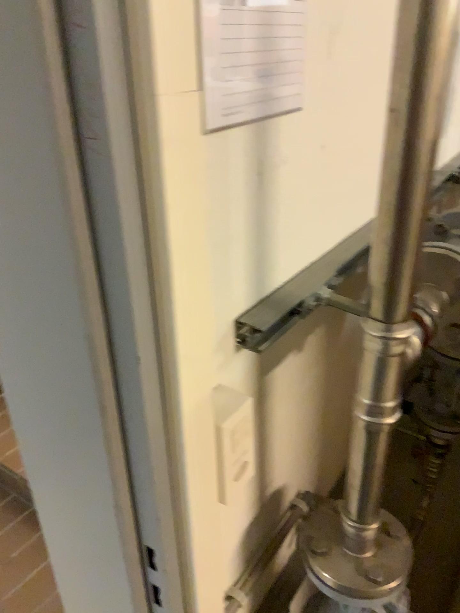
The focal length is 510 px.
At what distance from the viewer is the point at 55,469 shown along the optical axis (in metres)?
0.69

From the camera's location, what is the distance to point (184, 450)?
0.59 metres

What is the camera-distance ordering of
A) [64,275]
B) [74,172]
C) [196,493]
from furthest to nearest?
[196,493], [64,275], [74,172]

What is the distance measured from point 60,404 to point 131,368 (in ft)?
0.47

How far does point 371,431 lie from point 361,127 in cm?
51

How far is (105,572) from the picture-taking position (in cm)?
72

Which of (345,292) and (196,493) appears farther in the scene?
(345,292)

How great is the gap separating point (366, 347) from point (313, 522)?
1.18 ft

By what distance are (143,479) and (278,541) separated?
1.76 ft

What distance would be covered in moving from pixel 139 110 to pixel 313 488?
1.03 metres

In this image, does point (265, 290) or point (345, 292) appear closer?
point (265, 290)

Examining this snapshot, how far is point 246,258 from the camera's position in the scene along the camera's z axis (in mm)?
703

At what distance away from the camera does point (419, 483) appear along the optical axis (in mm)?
1591

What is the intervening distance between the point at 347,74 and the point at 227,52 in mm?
359

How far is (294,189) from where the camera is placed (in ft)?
2.55

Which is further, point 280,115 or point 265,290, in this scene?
point 265,290

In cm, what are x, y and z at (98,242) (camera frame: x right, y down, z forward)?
(-12, -5, 47)

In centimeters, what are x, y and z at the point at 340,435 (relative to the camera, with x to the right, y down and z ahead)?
(28, 34, 129)

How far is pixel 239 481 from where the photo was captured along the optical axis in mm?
710

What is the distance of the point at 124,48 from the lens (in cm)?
40

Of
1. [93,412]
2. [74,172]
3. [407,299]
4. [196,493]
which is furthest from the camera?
[407,299]

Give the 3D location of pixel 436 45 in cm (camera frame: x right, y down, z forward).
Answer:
(20, -24, 49)

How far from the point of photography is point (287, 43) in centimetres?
63
